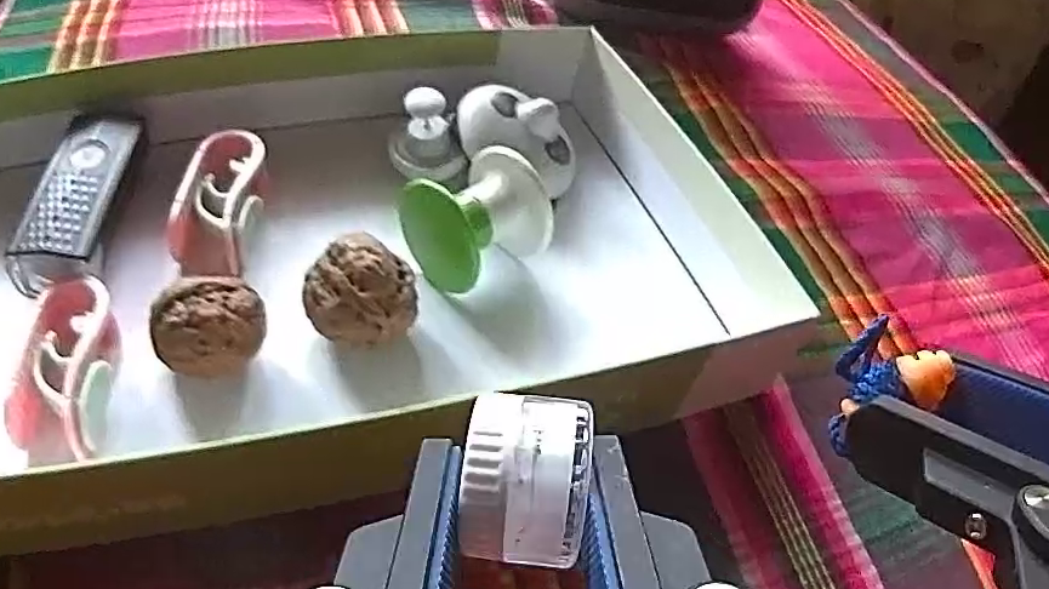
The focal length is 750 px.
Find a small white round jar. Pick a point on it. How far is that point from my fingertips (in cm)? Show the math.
Where the fingertips would meet: pixel (516, 465), depth ≈ 13.1 cm
Small white round jar: pixel (528, 478), depth ≈ 10.3 cm
Forward = object depth - fingertip depth = 10.3 - 13.1 = -2.8 cm
Right of the fingertips ≈ 0.2 cm
Down from the fingertips ≈ -0.5 cm
Total distance = sqrt(forward^2 + right^2 + down^2) = sqrt((-2.8)^2 + 0.2^2 + (-0.5)^2) = 2.9 cm
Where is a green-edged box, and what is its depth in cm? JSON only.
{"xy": [301, 478], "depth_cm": 14.6}
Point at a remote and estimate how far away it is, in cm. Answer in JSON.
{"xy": [77, 199], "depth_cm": 18.0}
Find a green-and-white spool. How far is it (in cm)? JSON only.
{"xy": [471, 223], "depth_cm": 19.3}
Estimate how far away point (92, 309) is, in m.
0.165
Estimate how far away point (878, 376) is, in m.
0.143
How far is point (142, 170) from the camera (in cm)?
22.3
